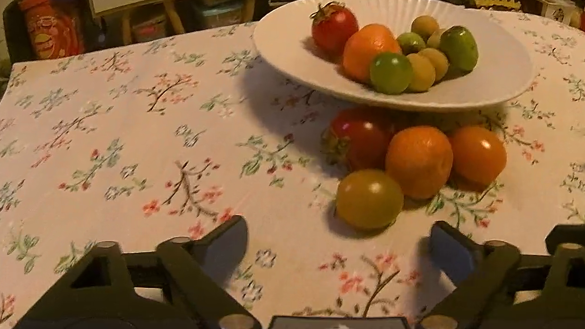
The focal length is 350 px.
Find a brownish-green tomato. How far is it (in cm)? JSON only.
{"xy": [370, 199], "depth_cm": 15.0}
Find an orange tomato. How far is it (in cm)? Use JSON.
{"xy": [479, 154], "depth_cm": 16.8}
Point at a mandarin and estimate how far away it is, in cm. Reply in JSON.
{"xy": [419, 162], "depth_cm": 15.9}
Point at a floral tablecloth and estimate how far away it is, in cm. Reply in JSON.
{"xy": [118, 129], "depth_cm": 20.9}
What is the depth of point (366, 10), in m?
0.31
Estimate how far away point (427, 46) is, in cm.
26.6
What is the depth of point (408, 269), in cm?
14.4
